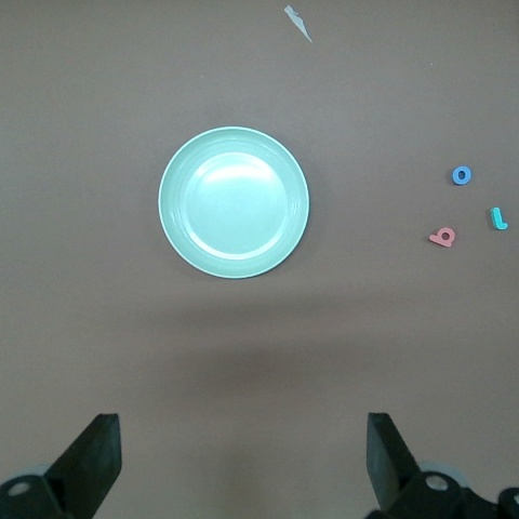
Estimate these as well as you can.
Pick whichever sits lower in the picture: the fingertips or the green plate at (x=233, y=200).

the fingertips

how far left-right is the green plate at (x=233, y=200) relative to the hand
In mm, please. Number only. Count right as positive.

-43

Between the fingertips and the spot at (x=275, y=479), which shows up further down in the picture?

the spot at (x=275, y=479)

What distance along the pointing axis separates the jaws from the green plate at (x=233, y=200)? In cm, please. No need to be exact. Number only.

42

